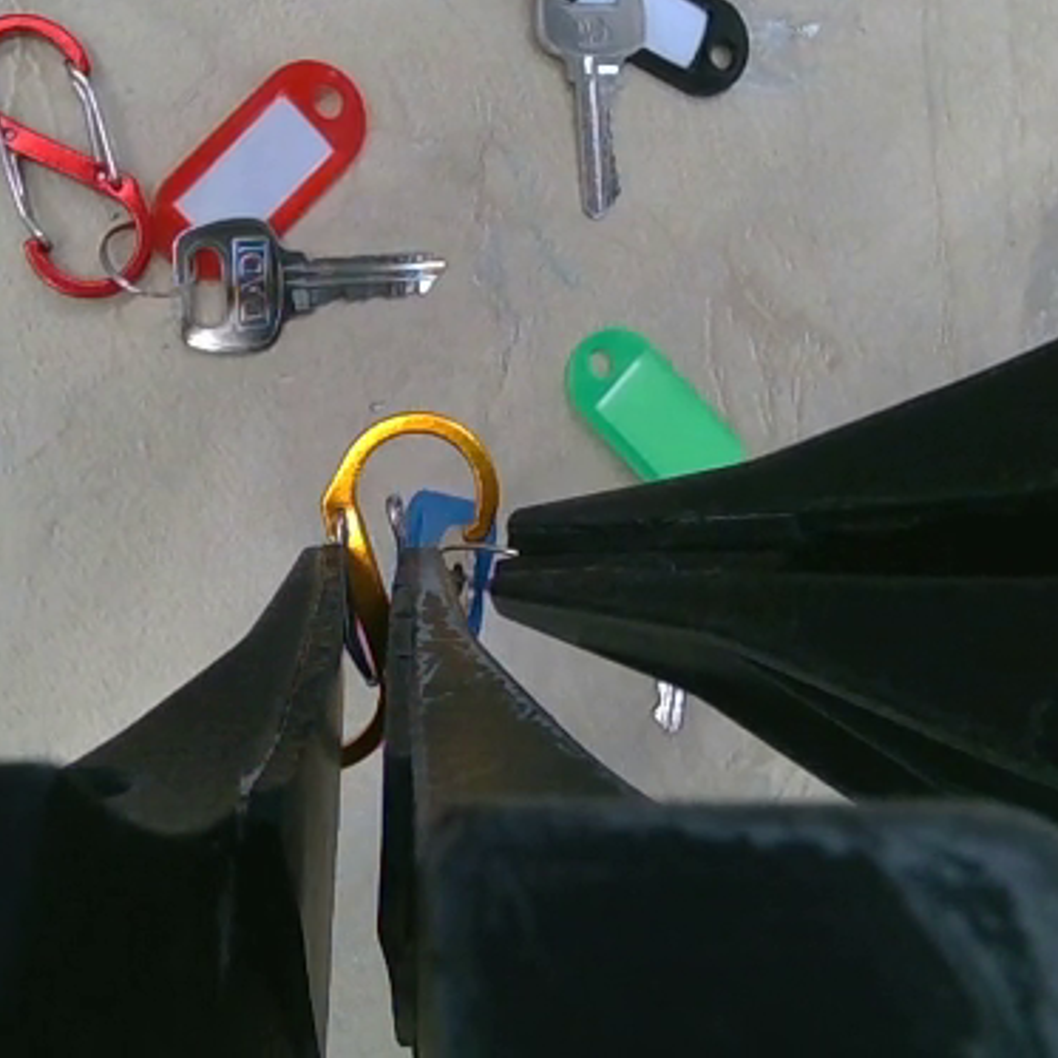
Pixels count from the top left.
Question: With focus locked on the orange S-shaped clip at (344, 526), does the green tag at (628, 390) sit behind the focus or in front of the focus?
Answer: Behind the focus.

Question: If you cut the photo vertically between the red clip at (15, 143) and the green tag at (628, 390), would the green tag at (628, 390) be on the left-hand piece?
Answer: No.

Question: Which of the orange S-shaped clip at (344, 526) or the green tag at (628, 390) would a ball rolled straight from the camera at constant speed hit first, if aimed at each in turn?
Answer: The orange S-shaped clip.

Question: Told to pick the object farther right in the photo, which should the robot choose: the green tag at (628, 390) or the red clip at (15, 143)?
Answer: The green tag.

